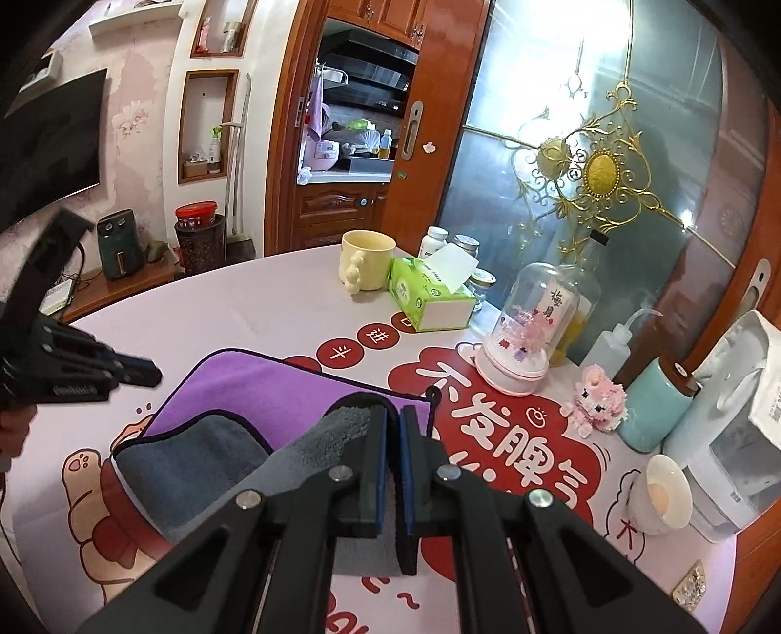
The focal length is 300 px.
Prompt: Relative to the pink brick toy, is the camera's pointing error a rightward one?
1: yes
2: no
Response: 2

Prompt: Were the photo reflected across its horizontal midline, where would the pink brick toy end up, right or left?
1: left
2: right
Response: 2

